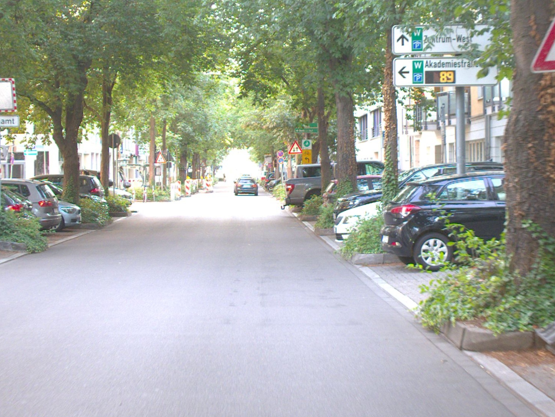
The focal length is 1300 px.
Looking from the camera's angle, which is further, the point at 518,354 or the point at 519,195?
the point at 519,195

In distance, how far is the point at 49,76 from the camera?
1594 inches

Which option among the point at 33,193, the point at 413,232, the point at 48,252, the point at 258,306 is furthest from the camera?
the point at 33,193

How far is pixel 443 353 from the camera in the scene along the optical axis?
11250 mm

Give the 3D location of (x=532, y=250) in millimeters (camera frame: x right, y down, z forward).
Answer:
(2248, 365, 11514)

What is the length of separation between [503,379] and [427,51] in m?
13.2

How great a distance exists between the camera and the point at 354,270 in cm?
2139

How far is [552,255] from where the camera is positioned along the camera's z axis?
1141 cm

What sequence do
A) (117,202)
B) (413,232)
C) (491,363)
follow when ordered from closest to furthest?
(491,363)
(413,232)
(117,202)

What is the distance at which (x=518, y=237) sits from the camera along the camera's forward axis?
458 inches

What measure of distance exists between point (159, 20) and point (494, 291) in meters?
26.4

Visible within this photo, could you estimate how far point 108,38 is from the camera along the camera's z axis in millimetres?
37008

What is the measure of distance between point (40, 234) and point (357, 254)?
25.2ft

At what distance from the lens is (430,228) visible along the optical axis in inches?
802

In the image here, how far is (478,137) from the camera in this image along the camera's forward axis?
2012 inches

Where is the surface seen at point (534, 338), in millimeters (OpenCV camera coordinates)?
(2143, 1078, 10904)

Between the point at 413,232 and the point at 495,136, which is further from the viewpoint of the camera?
the point at 495,136

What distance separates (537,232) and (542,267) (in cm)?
31

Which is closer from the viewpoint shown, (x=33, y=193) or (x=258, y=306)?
(x=258, y=306)

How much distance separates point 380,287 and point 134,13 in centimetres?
2048

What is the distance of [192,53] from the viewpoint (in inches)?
1633

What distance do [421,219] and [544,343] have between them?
31.5 ft

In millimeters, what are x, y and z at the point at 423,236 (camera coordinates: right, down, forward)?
(2272, 430, 20314)
